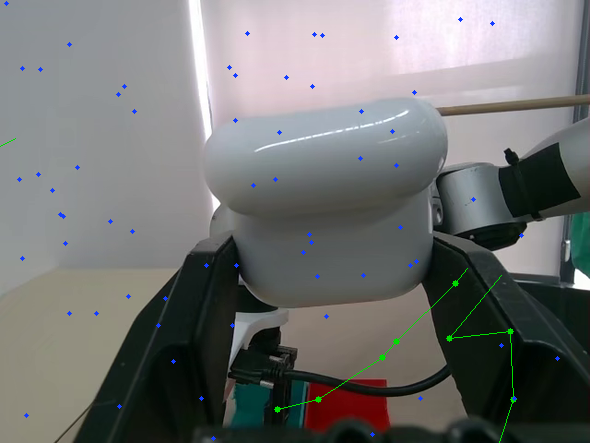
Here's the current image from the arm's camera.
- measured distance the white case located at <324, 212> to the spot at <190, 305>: 1.4 inches.
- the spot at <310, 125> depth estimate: 3.0 inches.
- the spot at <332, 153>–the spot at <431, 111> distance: 0.9 inches.
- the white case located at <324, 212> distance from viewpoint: 3.3 inches.
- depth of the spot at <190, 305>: 2.6 inches.
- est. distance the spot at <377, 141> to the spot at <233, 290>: 2.0 inches.
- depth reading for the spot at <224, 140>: 3.0 inches.
